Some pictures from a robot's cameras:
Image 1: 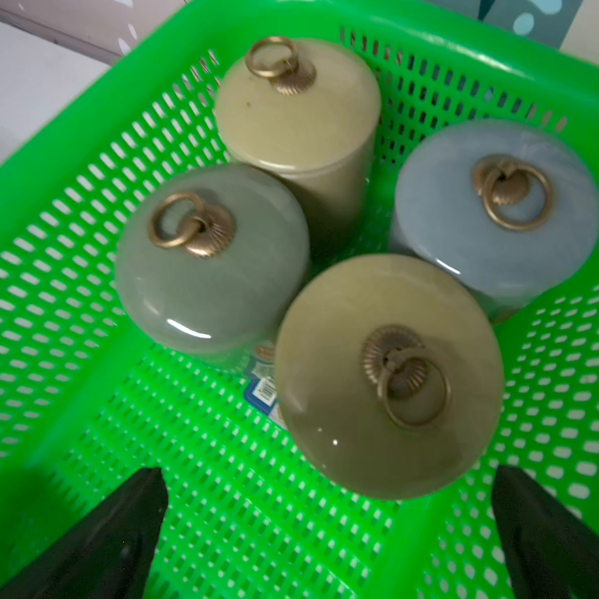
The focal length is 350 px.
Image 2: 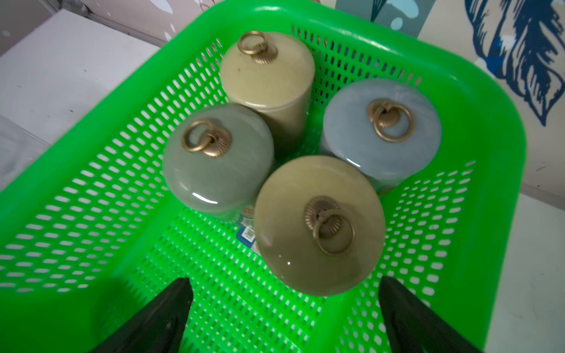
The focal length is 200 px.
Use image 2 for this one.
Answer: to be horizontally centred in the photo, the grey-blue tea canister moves left.
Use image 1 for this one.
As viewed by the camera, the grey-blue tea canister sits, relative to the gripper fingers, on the right.
